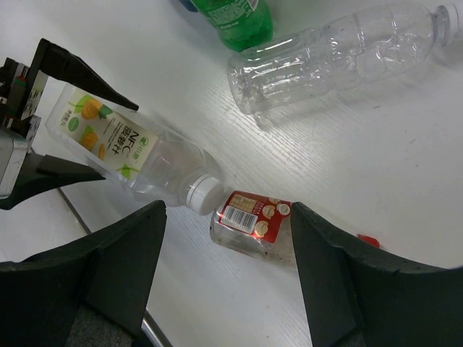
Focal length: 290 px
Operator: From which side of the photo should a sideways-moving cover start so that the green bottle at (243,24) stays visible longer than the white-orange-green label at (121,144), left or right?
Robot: left
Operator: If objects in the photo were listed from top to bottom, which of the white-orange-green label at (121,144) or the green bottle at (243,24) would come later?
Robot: the white-orange-green label
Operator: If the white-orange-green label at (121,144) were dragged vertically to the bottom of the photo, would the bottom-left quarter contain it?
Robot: yes
